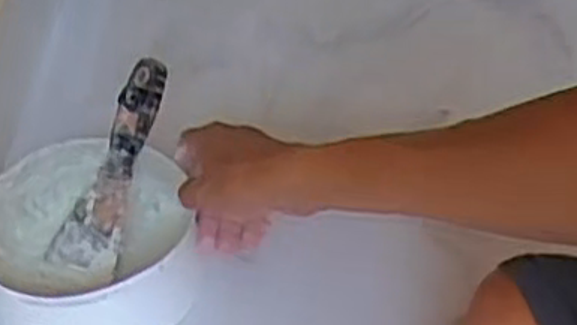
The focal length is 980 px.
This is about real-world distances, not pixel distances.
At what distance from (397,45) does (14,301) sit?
50.8cm

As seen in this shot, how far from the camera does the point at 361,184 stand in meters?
0.597

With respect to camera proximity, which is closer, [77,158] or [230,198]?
[230,198]

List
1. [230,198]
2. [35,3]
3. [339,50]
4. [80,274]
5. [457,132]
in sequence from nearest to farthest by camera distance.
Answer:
[457,132] → [230,198] → [80,274] → [339,50] → [35,3]

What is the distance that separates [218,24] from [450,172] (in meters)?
0.580

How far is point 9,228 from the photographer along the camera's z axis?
0.818 metres

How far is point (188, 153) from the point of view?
2.477 feet

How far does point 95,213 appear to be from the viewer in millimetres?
803

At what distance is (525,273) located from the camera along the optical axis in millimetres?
589

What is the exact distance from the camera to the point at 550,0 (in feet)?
3.408

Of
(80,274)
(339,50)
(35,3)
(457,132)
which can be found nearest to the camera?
(457,132)

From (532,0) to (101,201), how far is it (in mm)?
516

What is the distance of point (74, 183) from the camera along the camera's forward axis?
850 mm

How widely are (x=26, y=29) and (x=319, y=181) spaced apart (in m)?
0.785

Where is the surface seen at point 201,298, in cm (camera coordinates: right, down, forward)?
(-6.2, 9.8, 70.7)

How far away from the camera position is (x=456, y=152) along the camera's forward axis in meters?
0.526

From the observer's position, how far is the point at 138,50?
1083mm

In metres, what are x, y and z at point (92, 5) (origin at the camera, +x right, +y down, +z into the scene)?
(-0.250, -0.200, 1.245)

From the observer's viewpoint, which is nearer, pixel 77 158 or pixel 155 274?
pixel 155 274

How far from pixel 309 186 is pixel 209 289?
0.135 meters

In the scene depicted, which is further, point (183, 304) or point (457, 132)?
point (183, 304)

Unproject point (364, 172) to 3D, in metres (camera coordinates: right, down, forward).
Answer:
(0.046, 0.006, 0.587)

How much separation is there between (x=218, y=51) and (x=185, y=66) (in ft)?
0.138
